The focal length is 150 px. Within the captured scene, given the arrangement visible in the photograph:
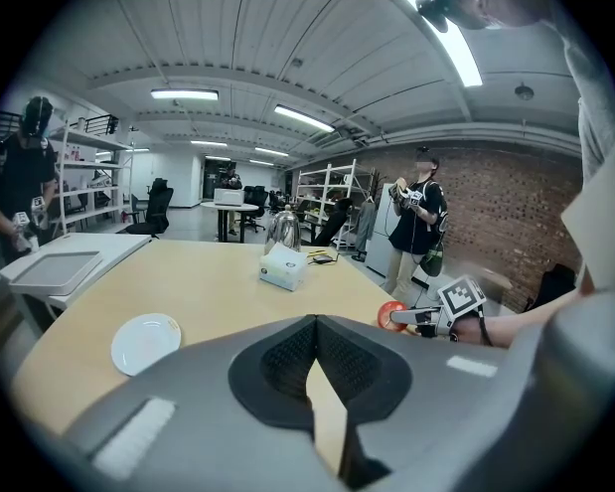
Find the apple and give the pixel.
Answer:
[384,312]

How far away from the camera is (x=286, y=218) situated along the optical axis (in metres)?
0.59

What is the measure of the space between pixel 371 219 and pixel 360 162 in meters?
1.83

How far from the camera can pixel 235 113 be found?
268.0 cm

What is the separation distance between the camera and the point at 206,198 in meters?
5.00

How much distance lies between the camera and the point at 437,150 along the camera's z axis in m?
1.77

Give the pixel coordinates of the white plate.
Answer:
(145, 343)

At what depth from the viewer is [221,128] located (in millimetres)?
3373

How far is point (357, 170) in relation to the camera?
308.2cm

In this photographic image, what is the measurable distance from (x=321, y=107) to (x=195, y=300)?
3.09 metres

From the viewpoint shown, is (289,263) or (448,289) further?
(289,263)

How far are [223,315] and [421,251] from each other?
137.5cm

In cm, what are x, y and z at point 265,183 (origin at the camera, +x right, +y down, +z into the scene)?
(-145.6, -216.8, 489.7)

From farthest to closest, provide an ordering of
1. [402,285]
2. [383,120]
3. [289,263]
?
[383,120]
[402,285]
[289,263]

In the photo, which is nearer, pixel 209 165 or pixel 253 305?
pixel 253 305

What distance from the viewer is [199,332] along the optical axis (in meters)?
0.25

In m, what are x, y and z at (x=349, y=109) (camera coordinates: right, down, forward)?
(0.767, -2.577, 2.181)

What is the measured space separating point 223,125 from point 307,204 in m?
3.31

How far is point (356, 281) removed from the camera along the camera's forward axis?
56.8 cm
